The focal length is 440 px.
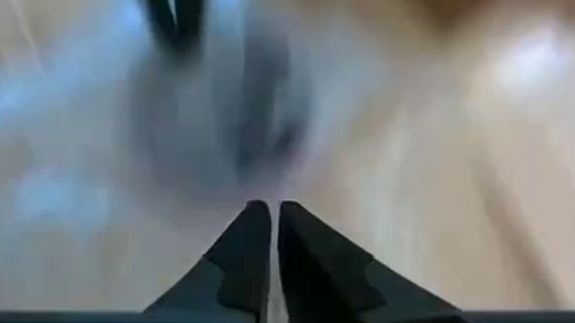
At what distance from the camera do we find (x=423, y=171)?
0.297 metres

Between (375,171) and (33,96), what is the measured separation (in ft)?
0.723

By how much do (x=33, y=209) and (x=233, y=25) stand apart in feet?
0.571

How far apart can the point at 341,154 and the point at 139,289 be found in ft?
0.481

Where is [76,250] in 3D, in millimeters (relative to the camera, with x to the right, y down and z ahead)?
(-118, 50, 237)

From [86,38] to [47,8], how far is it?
0.121 feet

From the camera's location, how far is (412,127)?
304 millimetres

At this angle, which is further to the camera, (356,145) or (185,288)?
(356,145)

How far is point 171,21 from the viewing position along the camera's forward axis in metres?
0.150

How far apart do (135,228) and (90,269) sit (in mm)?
32

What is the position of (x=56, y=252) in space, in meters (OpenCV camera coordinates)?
(-0.128, 0.051, 0.235)

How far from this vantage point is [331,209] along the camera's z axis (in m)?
0.275

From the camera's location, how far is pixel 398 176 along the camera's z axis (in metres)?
0.293

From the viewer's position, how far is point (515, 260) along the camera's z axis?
288 mm

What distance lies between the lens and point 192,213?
0.257 m

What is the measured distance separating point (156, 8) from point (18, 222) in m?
0.163

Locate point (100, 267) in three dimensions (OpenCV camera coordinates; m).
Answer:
(-0.104, 0.059, 0.237)

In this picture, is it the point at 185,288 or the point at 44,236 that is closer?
the point at 185,288

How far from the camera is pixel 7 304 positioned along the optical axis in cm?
22.0

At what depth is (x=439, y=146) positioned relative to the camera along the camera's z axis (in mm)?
304
